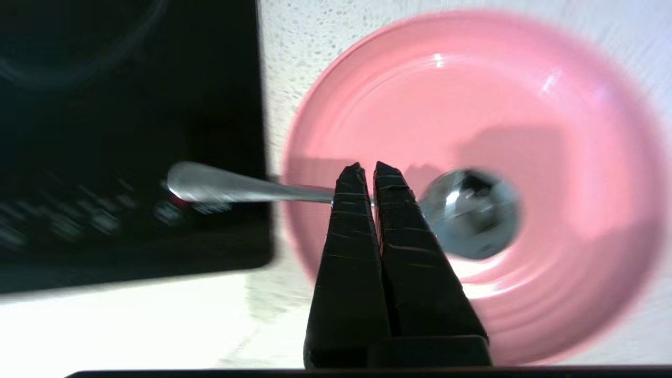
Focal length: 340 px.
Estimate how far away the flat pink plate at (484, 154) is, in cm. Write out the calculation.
True span ≈ 21.0 cm
Opposite edges: (354, 44), (641, 287)
Span in the image = √((641 - 354)² + (287 - 44)²) = 376 px
Depth = focal length × true span / span in the image = 340 × 21.0 / 376 = 19.0 cm
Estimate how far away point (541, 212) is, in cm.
19.8
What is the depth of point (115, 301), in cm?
22.7
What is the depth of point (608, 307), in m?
0.179
